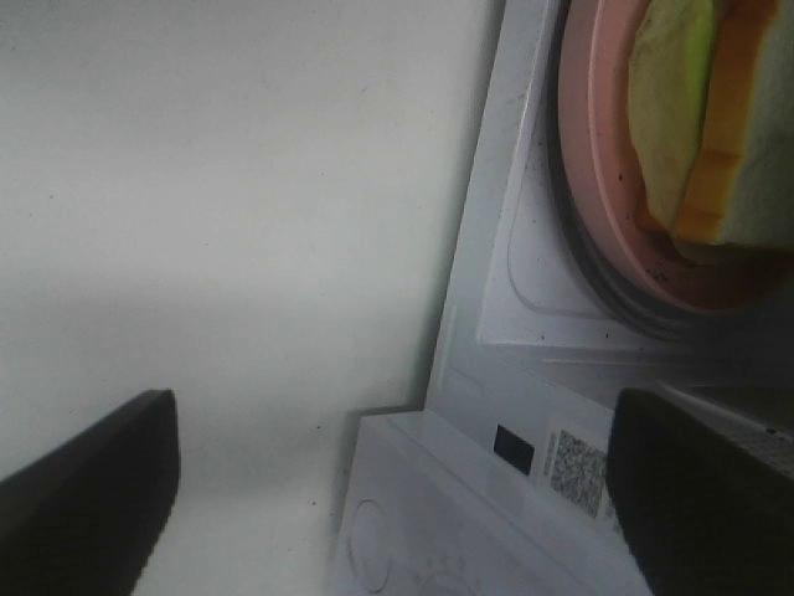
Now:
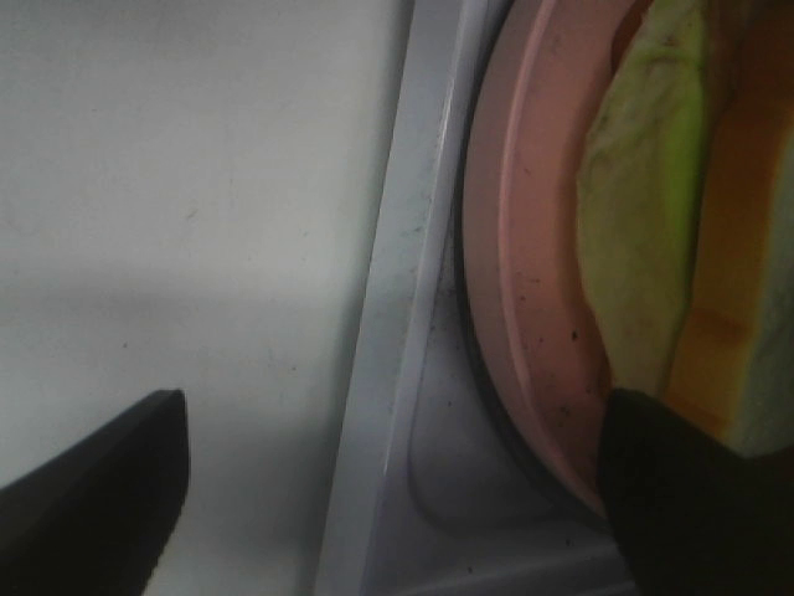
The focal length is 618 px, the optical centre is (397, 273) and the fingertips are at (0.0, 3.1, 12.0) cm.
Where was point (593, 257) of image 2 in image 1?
[638, 116]
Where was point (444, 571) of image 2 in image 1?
[527, 335]
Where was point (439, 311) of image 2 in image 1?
[532, 155]
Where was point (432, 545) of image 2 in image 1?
[520, 314]
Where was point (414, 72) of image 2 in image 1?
out of view
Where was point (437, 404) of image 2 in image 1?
[526, 219]
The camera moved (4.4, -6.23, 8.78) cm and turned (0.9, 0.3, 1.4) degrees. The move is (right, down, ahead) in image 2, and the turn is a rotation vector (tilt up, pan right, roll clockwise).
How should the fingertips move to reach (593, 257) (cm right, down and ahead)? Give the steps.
Match in image 1: (638, 116)
Lens distortion: small
With the camera's turn undone = (638, 116) rotated by (-0.9, -0.3, -1.4) degrees = (630, 121)
Shift in y = 121 - 257 = -136 px
Pixels from centre = 121 - 273 = -152 px
Depth = (focal length * move down - pixels from centre * move ahead) / shift = (618 * (-6.23) - (-152) * 8.78) / (-136) = (-3850.14 - (-1334.56)) / (-136) = -2515.58 / (-136) = 18.5 cm
Right of the camera = (x - centre x) * depth / focal length = (593 - 397) * 18.5 / 618 = 5.9 cm
Down from the camera = (y - centre y) * depth / focal length = (257 - 273) * 18.5 / 618 = -0.5 cm
Offset = (right, down, depth) - fingertips = (5.9, -0.5, 18.5) - (0.0, 3.1, 12.0) = (5.9, -3.6, 6.5) cm
Between the fingers? no
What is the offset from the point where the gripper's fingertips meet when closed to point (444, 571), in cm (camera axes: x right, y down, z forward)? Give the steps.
Match in image 1: (527, 335)
Lens distortion: small
With the camera's turn undone = (527, 335) rotated by (-0.9, -0.3, -1.4) degrees = (525, 342)
Shift in y = 342 - 571 = -229 px
Pixels from centre = 342 - 273 = 69 px
Depth = (focal length * move down - pixels from centre * move ahead) / shift = (618 * (-6.23) - 69 * 8.78) / (-229) = (-3850.14 - 605.82) / (-229) = -4455.96 / (-229) = 19.5 cm
Right of the camera = (x - centre x) * depth / focal length = (444 - 397) * 19.5 / 618 = 1.5 cm
Down from the camera = (y - centre y) * depth / focal length = (571 - 273) * 19.5 / 618 = 9.4 cm
Offset = (right, down, depth) - fingertips = (1.5, 9.4, 19.5) - (0.0, 3.1, 12.0) = (1.5, 6.3, 7.5) cm
Between the fingers? no
